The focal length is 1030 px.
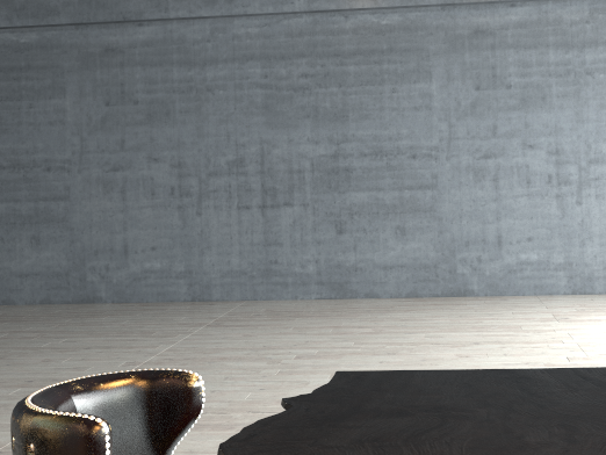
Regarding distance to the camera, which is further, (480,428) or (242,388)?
(242,388)

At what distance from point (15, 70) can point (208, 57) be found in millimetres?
2724

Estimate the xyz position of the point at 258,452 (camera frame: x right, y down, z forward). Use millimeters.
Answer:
(-95, 476, 2235)

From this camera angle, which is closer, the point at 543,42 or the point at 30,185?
the point at 543,42

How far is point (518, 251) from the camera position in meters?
13.4

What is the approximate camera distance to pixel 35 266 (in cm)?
1424

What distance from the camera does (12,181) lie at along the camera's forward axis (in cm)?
1423

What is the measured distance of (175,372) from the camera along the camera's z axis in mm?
2259

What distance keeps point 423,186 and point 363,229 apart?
3.16 ft

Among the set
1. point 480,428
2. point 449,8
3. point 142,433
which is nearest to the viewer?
point 142,433

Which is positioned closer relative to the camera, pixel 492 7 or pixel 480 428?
pixel 480 428

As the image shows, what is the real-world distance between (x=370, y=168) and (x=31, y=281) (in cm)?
490

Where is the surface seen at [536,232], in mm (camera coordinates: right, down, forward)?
(3022, 64, 13309)

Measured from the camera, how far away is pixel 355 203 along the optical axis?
44.7 ft

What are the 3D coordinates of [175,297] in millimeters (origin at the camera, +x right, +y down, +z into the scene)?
(-1711, 938, 13990)

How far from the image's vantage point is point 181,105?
1387 cm

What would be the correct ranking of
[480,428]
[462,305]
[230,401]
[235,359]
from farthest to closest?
[462,305] > [235,359] > [230,401] > [480,428]

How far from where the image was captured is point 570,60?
1316cm

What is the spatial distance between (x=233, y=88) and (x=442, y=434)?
11.7 meters

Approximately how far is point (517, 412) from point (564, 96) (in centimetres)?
1125

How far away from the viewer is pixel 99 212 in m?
14.1

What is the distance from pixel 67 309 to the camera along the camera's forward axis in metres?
13.5

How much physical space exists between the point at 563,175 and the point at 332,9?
3700 mm
